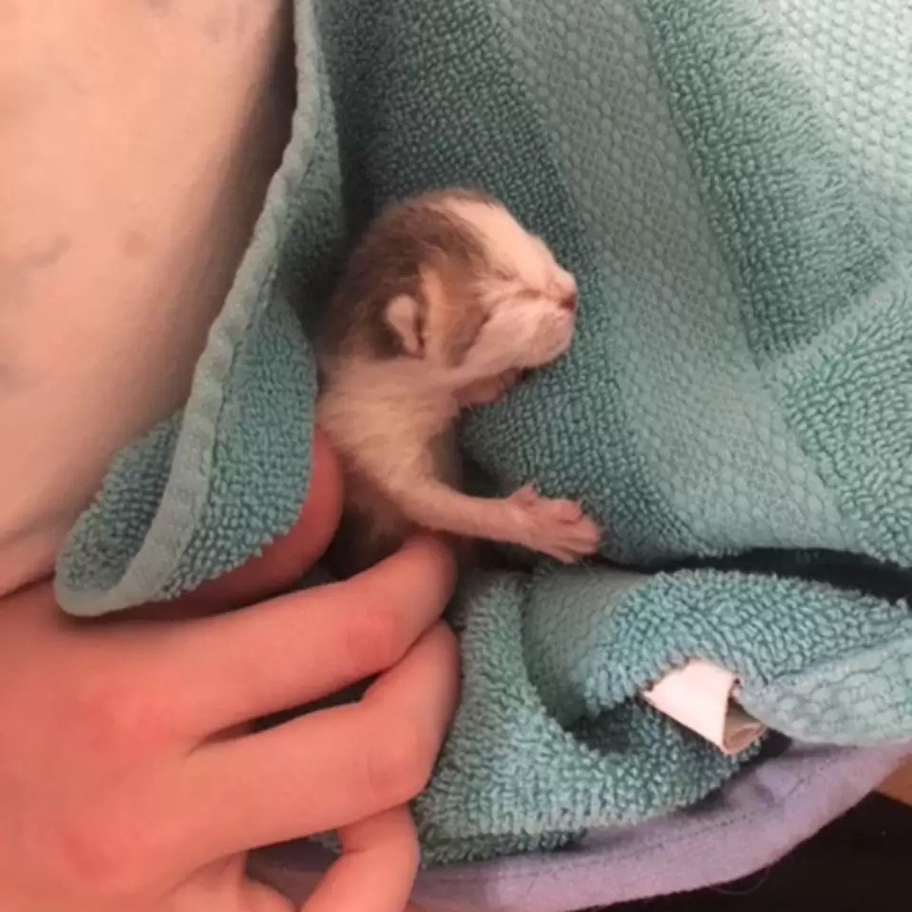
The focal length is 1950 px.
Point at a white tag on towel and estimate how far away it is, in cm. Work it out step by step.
Position in the image: (706, 705)
Opposite edges: (664, 676), (756, 739)
Apparent span = sqrt((756 - 664)**2 + (739 - 676)**2) = 112 px
True span ~ 1.8 cm
Distance = focal length * true span / apparent span = 1950 * 1.8 / 112 = 31.3 cm
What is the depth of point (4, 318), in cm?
31.5
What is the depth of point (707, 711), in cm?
31.3
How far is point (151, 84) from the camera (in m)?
0.320
